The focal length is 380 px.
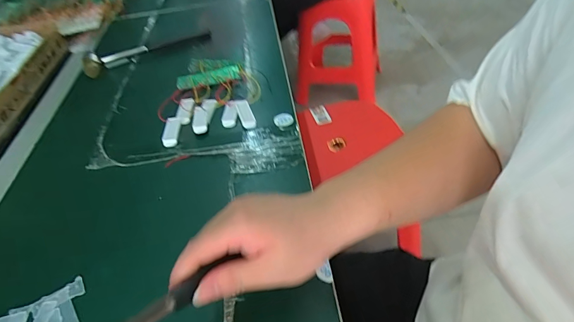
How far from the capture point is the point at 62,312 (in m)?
0.357

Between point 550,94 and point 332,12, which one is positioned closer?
point 550,94

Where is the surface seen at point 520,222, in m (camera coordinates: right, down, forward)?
(0.154, 0.041, 0.249)

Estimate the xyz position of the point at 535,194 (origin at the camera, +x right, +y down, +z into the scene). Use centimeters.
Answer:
(15.6, 2.1, 23.6)

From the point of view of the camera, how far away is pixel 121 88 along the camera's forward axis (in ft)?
2.201

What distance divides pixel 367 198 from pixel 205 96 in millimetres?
379

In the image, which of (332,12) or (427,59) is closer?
(332,12)

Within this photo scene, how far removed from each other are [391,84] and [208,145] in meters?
1.497

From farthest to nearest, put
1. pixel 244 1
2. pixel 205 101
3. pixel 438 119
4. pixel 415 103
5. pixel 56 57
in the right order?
pixel 415 103
pixel 244 1
pixel 56 57
pixel 205 101
pixel 438 119

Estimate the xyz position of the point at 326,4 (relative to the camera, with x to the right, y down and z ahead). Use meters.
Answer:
(0.165, -0.657, 1.580)

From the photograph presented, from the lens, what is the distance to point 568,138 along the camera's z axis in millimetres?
220

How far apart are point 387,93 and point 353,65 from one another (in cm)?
21.9

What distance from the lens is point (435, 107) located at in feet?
6.148

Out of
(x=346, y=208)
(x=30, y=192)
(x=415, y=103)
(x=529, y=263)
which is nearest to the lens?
(x=529, y=263)

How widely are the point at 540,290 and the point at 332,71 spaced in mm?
1664

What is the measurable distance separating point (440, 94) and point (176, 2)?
1392mm

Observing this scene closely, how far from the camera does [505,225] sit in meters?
0.263

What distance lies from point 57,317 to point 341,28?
5.761 ft

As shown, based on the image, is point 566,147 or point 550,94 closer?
point 566,147

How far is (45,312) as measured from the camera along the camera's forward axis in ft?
1.172

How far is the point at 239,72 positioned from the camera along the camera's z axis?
2.110ft

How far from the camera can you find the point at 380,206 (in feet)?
1.056

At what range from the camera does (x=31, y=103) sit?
2.178 ft
